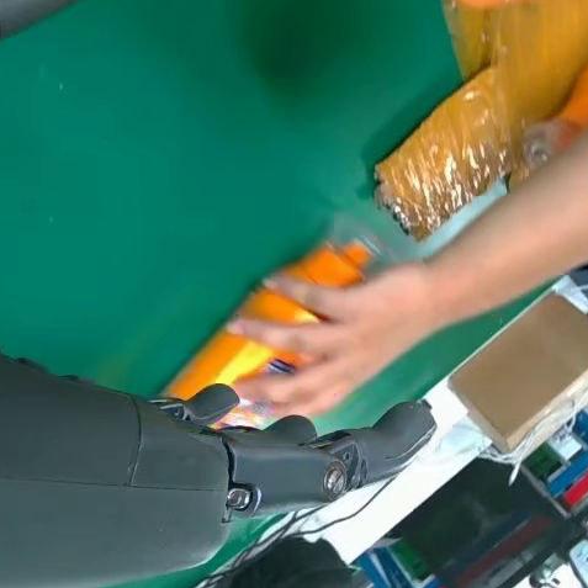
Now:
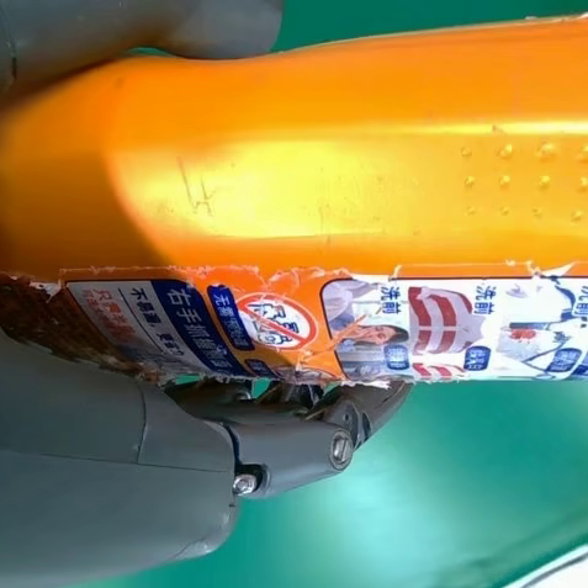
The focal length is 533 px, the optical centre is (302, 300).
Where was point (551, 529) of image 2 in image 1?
[385, 396]
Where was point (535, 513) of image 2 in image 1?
[370, 385]
